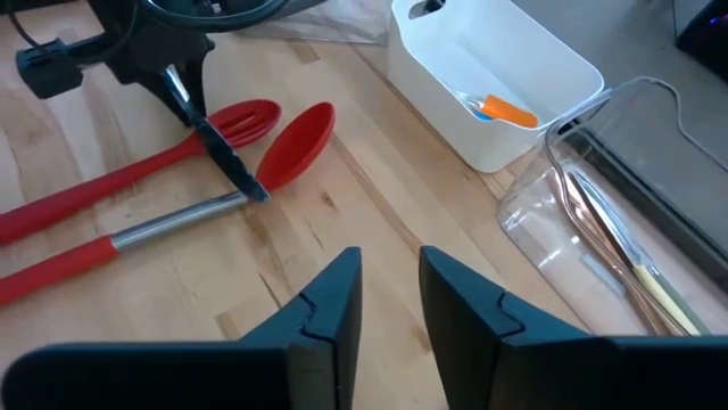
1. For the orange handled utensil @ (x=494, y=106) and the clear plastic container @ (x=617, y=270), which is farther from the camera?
the orange handled utensil
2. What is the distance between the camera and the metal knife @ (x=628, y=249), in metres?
0.351 m
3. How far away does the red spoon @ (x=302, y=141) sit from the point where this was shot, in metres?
0.321 m
